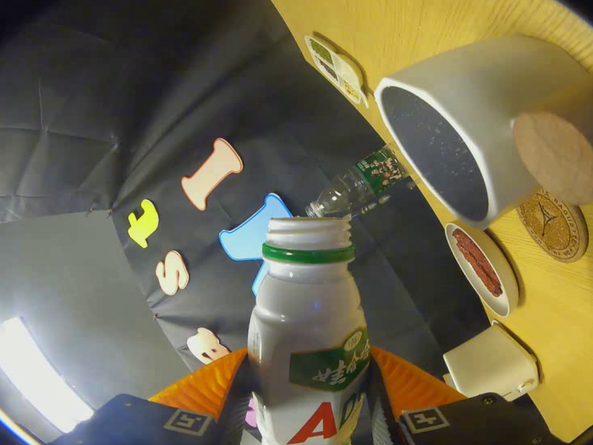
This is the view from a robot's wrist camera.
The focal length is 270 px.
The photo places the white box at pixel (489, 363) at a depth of 13 inches.
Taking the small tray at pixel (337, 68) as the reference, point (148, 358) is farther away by 33 inches.
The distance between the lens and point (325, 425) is 4 inches.
